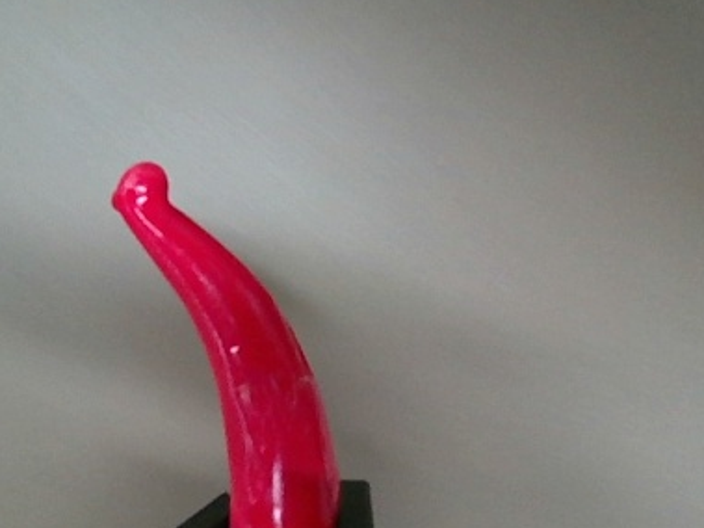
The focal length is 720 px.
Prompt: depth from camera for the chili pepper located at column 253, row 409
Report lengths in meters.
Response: ~0.140 meters

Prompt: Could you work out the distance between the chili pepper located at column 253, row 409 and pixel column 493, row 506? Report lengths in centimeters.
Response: ~14.4 centimeters

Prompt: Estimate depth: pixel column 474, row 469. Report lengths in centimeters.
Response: ~25.2 centimeters

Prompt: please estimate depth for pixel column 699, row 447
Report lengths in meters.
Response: ~0.265 meters

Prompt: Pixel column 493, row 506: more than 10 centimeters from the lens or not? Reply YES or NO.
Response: YES

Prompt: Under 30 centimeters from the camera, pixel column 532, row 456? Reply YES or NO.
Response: YES

